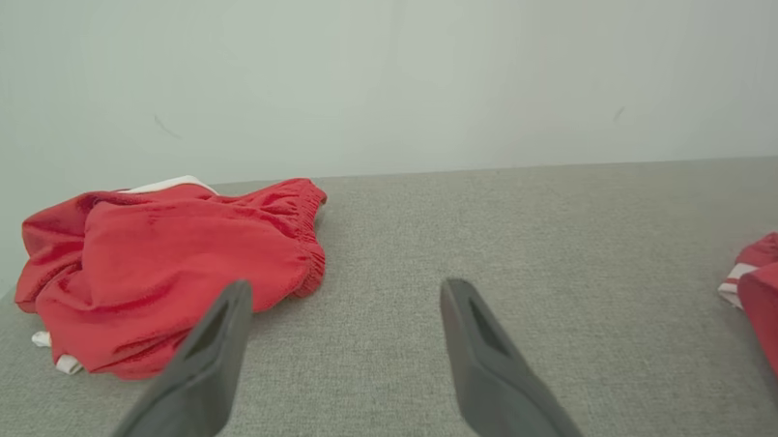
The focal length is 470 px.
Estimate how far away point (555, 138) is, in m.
0.593
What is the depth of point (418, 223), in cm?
35.8
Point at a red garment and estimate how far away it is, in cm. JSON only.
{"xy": [140, 253], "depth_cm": 26.7}
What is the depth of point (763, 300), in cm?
22.1
